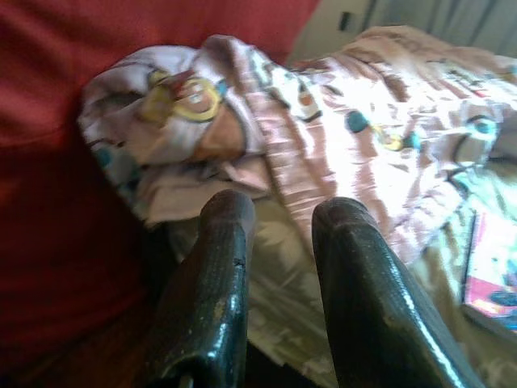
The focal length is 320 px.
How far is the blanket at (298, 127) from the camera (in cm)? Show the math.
True size ≈ 65.6 cm
Edges: (85, 94), (486, 157)
Size in pixels = √((486 − 85)² + (157 − 94)²) = 406 px
Depth = focal length × true size ÷ size in pixels = 320 × 65.6 ÷ 406 = 51.7 cm
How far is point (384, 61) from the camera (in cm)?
96.9
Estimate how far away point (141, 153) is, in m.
0.41
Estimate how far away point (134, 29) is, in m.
0.48
